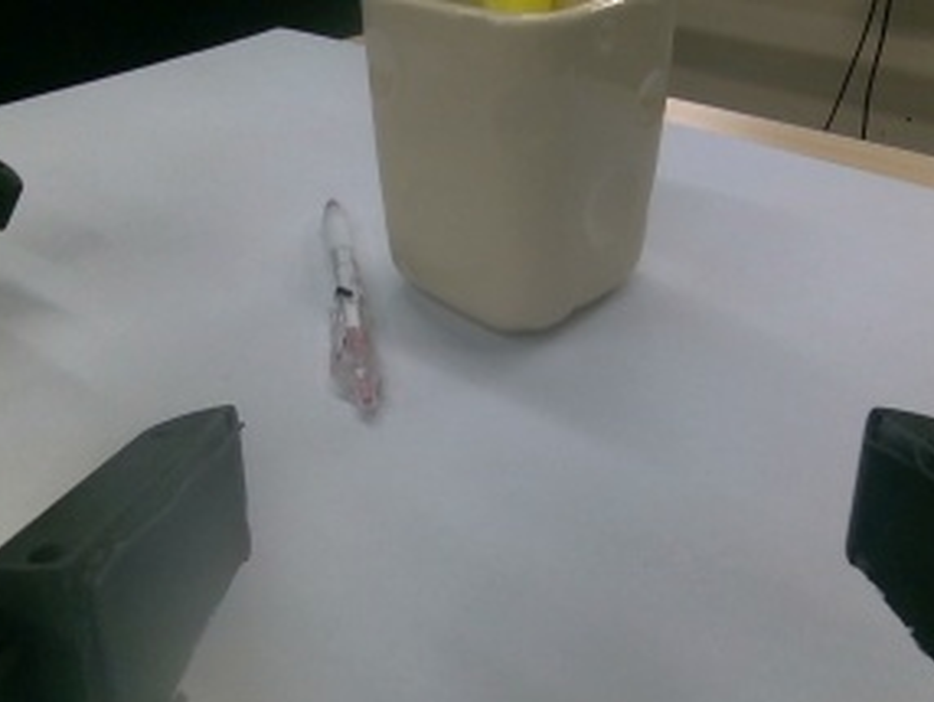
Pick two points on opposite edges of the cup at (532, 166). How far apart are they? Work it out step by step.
Actual size ≈ 9.4 cm
Edges: (380, 166), (654, 166)
Apparent size = 654 − 380 = 274 px
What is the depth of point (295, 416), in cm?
22.8
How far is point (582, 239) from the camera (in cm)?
23.5
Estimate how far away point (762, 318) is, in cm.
26.4
